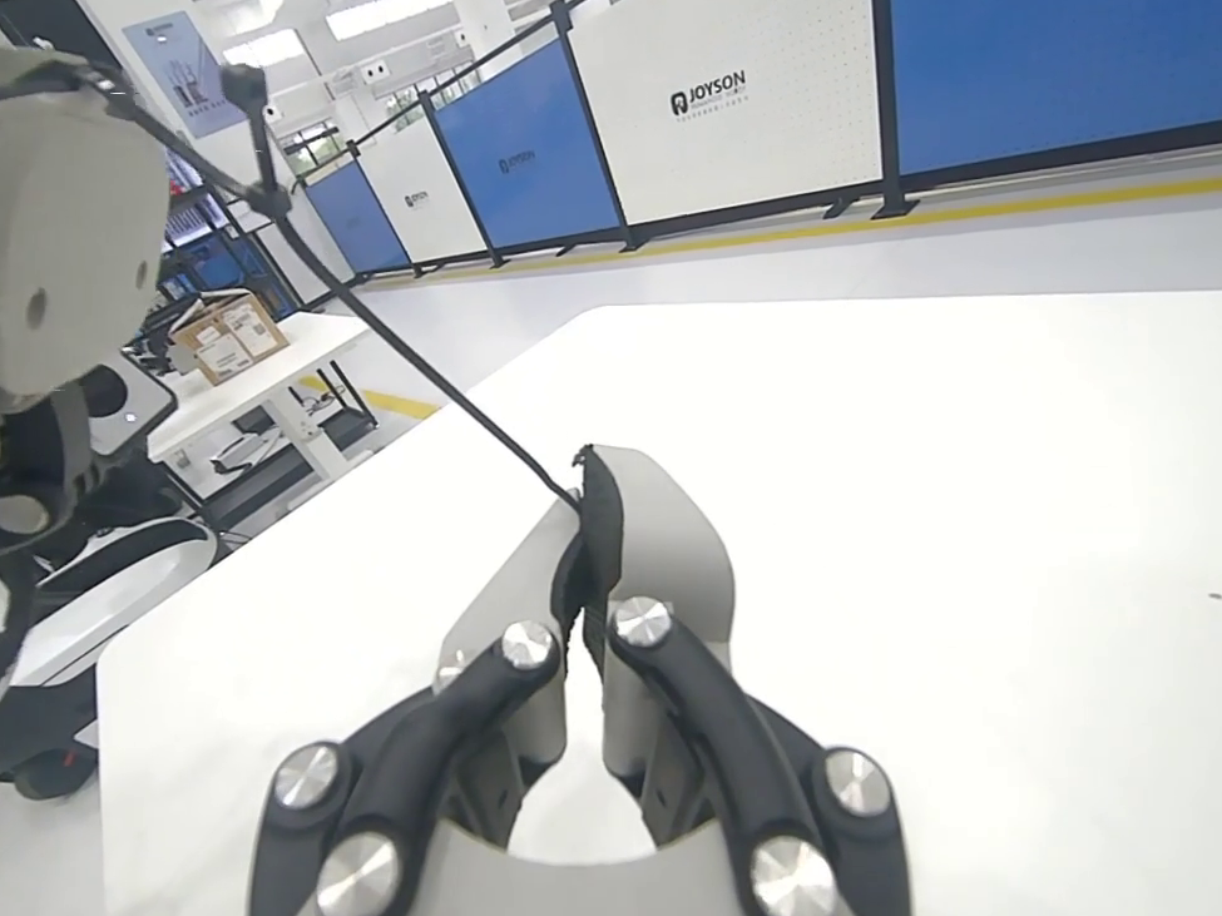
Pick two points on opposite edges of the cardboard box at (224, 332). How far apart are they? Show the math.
Real size ~ 22.8 cm
Endpoints: (191, 355), (264, 307)
Size in pixels = sqrt((264 - 191)**2 + (355 - 307)**2) = 87 px
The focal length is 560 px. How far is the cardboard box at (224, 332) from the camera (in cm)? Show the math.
Depth = focal length * real size / size in pixels = 560 * 22.8 / 87 = 146.8 cm
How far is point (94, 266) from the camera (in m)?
0.10
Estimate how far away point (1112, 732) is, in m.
0.18
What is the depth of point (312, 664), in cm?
34.8
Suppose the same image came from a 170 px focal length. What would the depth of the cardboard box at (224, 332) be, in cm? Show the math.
Depth = focal length * real size / size in pixels = 170 * 22.8 / 87 = 44.6 cm
